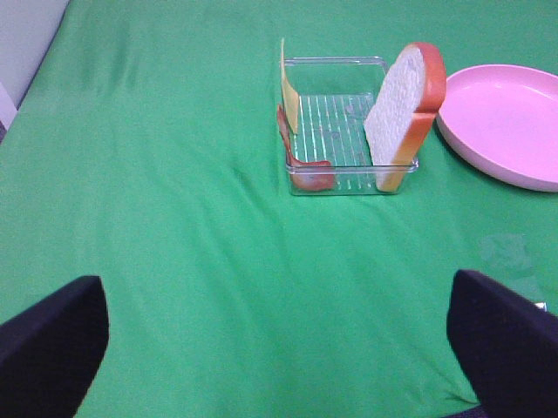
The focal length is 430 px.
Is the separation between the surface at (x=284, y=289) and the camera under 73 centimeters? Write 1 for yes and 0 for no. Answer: 1
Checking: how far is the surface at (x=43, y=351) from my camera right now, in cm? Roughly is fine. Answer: The surface at (x=43, y=351) sits about 9 centimeters away.
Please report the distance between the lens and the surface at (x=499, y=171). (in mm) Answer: Maybe 459 millimeters.
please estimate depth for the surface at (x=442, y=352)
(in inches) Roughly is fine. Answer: Around 14 inches.
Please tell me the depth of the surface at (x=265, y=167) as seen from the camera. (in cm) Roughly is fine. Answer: Looks like 48 centimeters.
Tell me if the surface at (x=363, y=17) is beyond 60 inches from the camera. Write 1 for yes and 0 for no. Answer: 0
